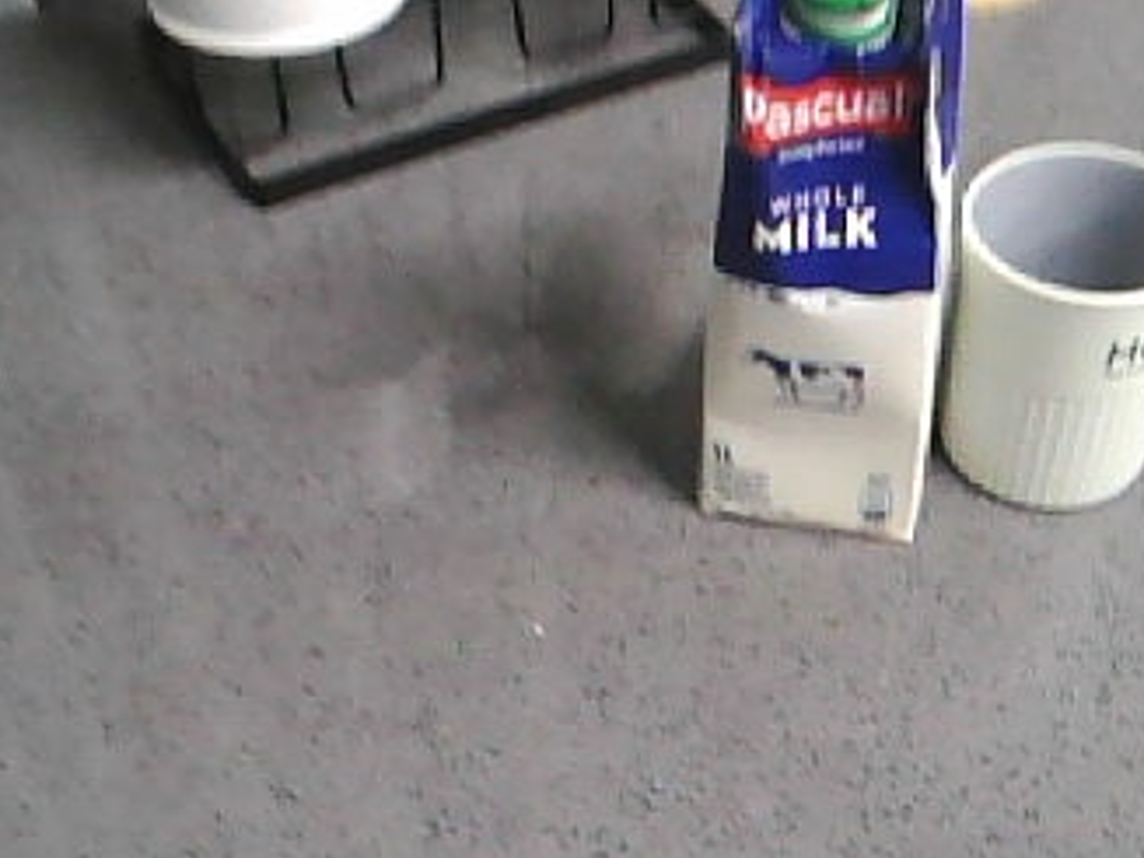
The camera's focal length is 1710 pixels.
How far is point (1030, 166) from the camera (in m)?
0.58
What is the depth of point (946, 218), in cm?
49.0
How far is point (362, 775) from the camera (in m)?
0.52
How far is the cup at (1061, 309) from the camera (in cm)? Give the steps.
True span ≈ 12.3 cm
Opposite edges: (1000, 494), (1115, 149)
Span in the image = √((1115 - 1000)² + (494 - 149)²) = 364 px
Distance = focal length · true span / span in the image = 1710 · 12.3 / 364 = 57.8 cm
